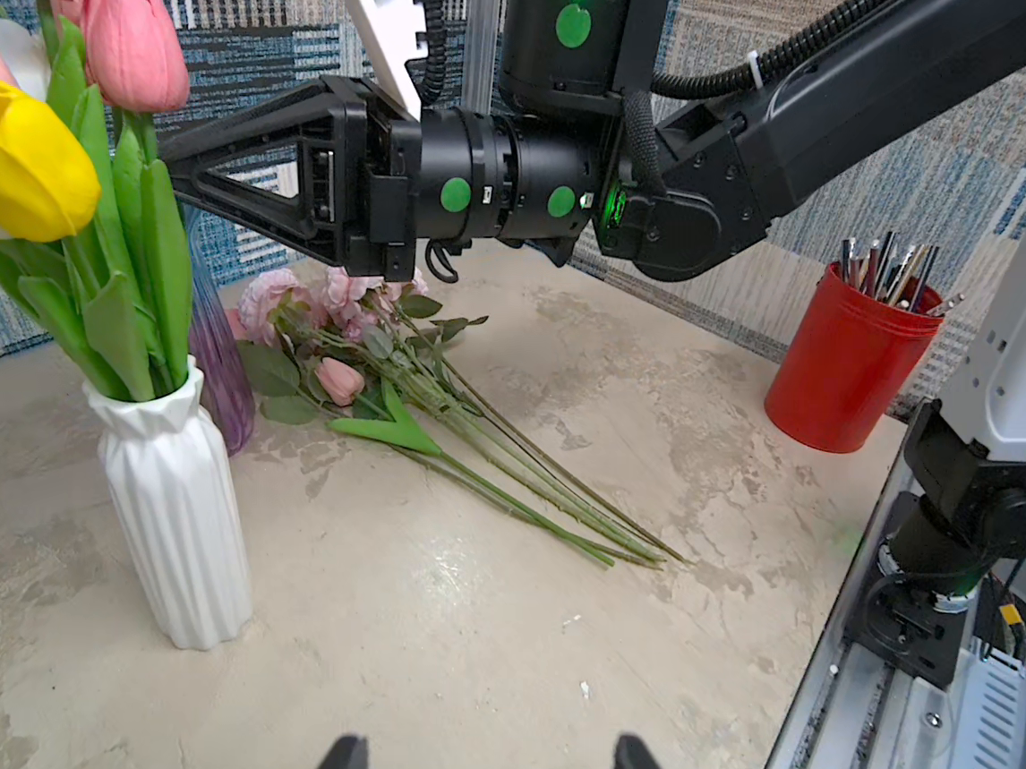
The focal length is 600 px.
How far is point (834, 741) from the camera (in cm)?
39.3
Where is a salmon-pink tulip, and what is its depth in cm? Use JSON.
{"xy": [138, 67], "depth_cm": 23.2}
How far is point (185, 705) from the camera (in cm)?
36.1
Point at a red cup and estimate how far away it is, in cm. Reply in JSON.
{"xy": [859, 343], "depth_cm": 56.1}
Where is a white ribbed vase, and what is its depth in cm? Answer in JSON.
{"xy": [161, 448], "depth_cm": 29.8}
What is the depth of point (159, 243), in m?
0.25
